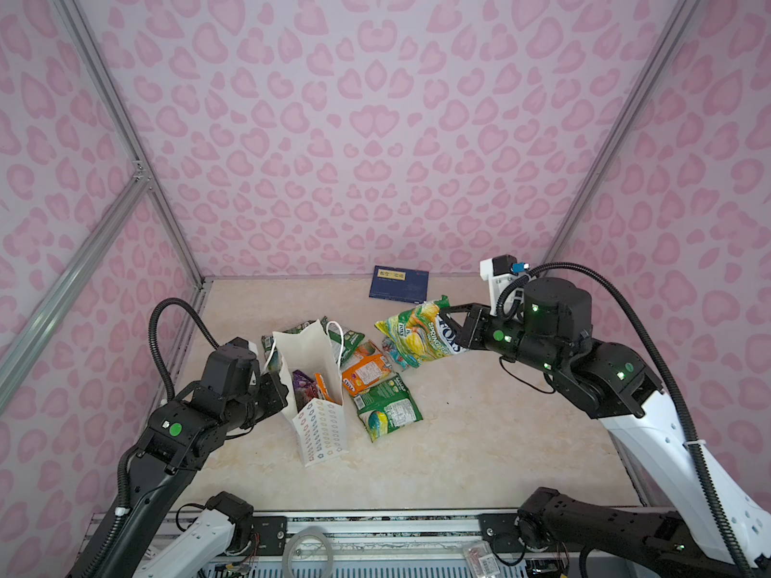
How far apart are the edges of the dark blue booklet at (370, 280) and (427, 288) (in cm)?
19.0
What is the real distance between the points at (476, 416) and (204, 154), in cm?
97.3
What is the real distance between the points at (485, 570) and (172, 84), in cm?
120.8
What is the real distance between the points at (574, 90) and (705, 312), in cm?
56.0
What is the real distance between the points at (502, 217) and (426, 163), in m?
0.314
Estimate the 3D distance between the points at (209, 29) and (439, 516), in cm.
113.2
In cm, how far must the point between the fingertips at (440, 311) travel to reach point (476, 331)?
10.9
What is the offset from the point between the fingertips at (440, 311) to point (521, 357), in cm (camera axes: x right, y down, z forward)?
7.8, 6.2, -13.0
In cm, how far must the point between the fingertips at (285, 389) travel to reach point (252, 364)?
19.9
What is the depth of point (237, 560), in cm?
71.4
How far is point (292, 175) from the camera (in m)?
0.982
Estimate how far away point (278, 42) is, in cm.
76.8
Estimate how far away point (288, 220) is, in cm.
109.2
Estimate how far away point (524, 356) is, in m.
0.490
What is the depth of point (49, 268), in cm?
67.3
